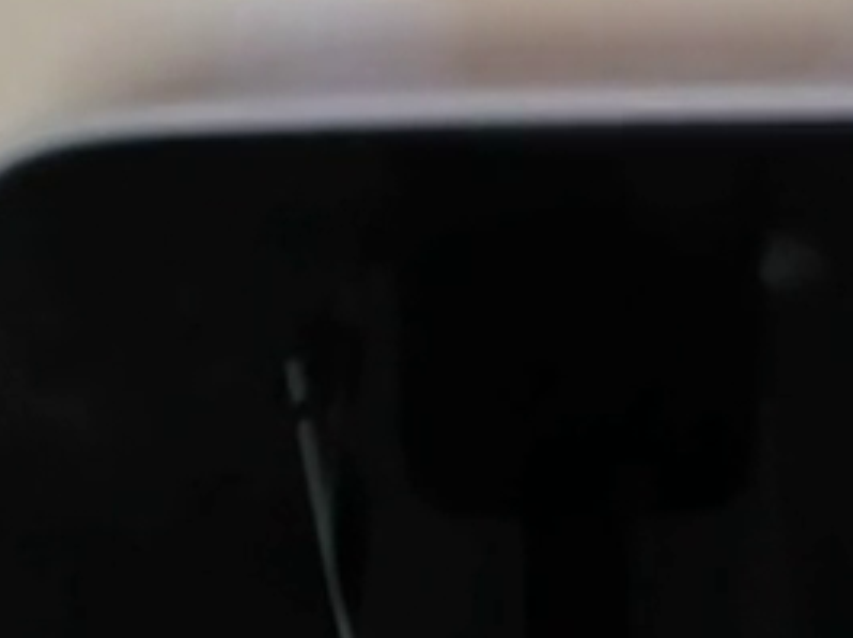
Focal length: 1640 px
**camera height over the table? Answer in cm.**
~8.4cm

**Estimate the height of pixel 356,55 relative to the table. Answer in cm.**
~0.0cm

